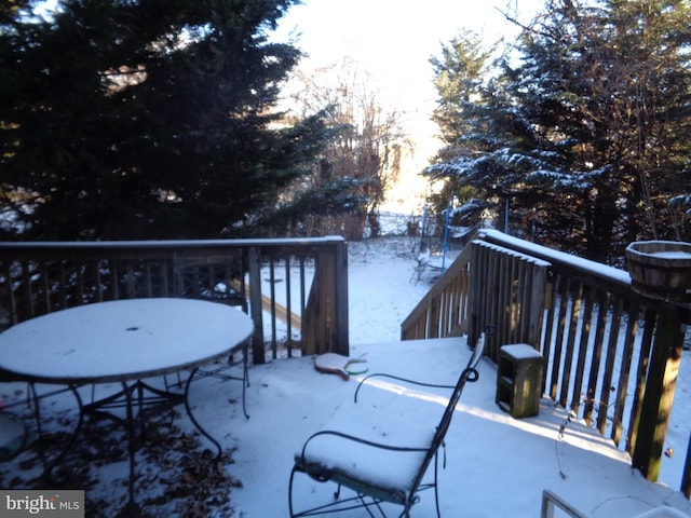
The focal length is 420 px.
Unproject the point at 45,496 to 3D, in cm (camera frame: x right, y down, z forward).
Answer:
(-125, 99, 175)

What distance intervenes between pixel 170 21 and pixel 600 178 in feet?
20.5

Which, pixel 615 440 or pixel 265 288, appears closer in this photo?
pixel 615 440

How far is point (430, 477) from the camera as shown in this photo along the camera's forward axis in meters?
1.96

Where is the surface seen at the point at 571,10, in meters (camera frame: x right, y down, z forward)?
(3.29, -3.62, 6.12)

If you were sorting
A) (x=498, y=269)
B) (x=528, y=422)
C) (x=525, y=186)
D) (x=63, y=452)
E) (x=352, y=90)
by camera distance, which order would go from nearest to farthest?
(x=63, y=452) < (x=528, y=422) < (x=498, y=269) < (x=525, y=186) < (x=352, y=90)

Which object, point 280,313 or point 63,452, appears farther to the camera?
point 280,313

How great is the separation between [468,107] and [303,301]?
257 inches

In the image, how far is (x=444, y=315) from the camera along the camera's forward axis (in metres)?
4.32

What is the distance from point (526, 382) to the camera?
2.41 meters

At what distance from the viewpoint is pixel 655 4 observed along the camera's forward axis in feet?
18.6

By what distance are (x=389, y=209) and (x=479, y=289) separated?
12.0 meters

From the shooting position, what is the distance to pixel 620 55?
5863 mm

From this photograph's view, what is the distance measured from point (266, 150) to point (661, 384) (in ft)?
14.4

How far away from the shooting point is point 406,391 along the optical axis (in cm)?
279

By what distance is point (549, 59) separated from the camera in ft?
22.2

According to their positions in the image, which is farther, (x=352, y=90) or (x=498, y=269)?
(x=352, y=90)

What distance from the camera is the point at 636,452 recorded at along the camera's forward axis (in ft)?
6.44

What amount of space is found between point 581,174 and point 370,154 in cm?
811

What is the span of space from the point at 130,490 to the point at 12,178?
2.98 m

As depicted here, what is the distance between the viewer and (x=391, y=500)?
139 centimetres

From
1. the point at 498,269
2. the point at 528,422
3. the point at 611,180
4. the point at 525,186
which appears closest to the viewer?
the point at 528,422

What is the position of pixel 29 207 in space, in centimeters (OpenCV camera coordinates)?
(-302, -49, 402)
